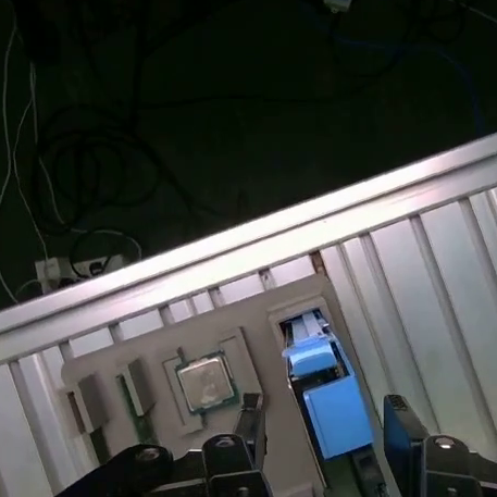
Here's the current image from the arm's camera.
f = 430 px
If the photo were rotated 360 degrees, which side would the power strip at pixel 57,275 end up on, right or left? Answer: left
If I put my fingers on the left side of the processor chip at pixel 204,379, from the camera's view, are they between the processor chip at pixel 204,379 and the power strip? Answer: yes
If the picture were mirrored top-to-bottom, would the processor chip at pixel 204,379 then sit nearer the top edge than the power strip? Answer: yes
